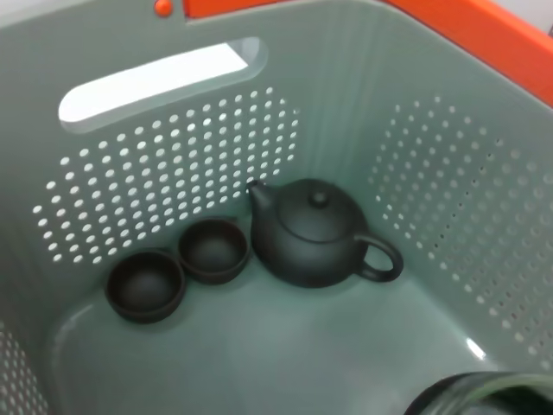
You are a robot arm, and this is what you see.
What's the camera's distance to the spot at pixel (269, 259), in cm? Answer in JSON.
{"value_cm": 35.2}
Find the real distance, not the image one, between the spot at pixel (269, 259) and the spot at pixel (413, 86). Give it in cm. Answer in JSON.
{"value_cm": 14.3}
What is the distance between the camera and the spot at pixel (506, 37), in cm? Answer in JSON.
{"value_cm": 26.1}
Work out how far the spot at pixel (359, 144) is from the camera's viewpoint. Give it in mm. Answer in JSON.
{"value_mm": 360}
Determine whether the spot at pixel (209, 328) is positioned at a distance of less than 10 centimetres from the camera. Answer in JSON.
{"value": false}
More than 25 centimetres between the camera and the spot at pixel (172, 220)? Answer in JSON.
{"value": true}
